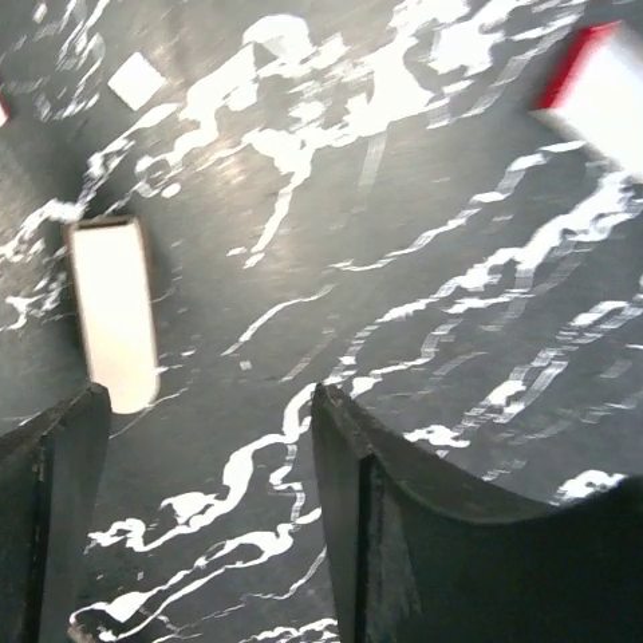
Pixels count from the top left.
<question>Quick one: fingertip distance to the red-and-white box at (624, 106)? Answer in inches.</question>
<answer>8.9</answer>
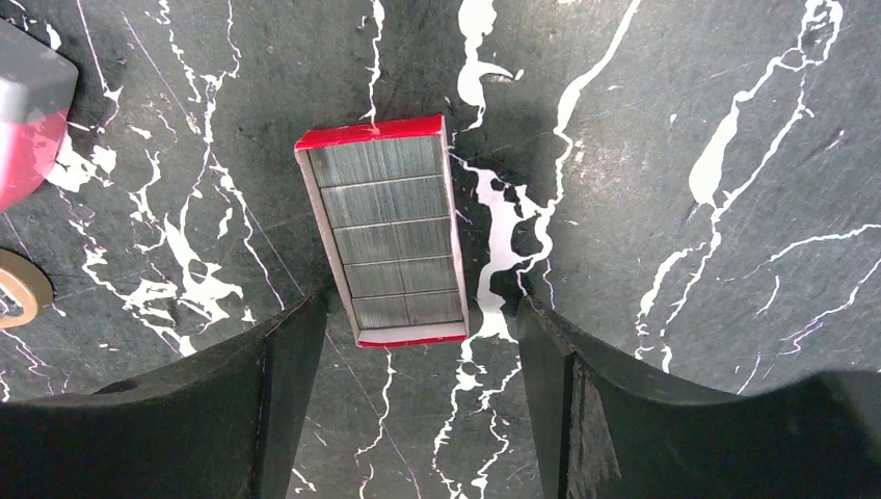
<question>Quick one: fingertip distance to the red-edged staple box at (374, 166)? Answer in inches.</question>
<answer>2.1</answer>
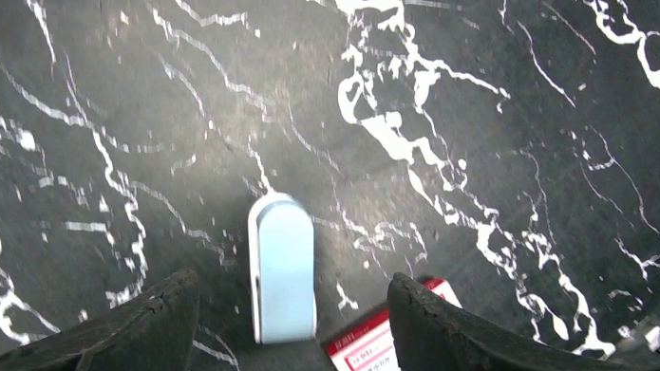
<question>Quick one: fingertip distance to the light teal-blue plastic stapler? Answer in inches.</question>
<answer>1.0</answer>
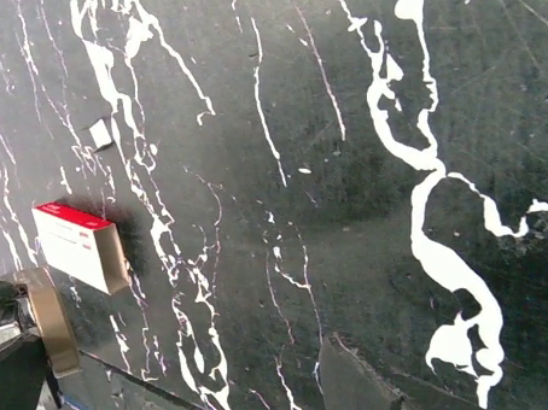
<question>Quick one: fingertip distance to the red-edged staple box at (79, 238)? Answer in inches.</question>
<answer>5.9</answer>
